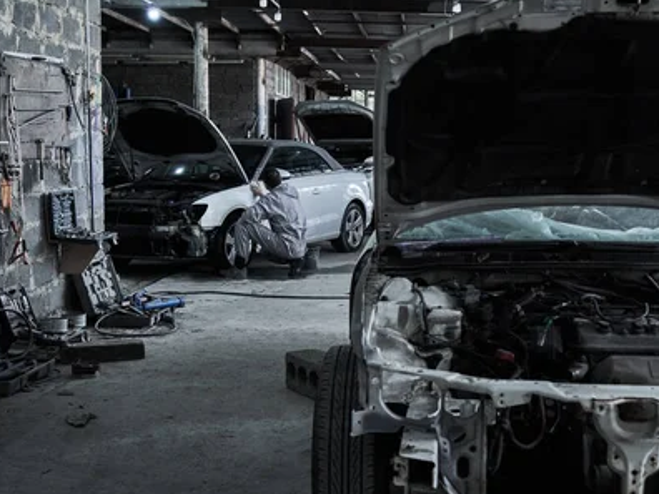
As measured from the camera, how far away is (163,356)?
6.42 meters

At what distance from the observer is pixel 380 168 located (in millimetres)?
3467

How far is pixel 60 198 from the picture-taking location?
736 cm

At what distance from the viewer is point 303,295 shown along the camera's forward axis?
9.08 metres

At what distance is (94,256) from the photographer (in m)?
7.58

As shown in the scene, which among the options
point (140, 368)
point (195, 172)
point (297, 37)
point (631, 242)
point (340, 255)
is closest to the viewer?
point (631, 242)

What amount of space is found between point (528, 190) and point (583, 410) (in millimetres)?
1510

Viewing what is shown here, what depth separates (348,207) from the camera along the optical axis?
39.9 ft

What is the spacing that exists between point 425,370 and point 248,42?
17.7 metres

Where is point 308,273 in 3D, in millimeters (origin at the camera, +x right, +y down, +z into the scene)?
(-233, 301, 10580)

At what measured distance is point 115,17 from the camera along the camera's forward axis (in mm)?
16882

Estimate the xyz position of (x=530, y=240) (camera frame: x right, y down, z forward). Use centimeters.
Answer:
(87, -3, 404)

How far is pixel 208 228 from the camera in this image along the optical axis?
971cm

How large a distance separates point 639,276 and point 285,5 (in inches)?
487

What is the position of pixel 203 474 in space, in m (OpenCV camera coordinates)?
(-0.55, 0.99, 4.08)

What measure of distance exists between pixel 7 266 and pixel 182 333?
4.53 ft

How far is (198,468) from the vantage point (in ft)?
13.7

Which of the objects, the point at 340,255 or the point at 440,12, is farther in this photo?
the point at 440,12

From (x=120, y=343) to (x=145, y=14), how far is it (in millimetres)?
11777

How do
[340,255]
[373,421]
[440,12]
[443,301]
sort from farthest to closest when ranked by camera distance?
[440,12] → [340,255] → [443,301] → [373,421]

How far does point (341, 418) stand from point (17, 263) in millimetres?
4286

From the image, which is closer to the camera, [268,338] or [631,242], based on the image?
[631,242]

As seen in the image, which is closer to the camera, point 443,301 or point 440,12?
point 443,301
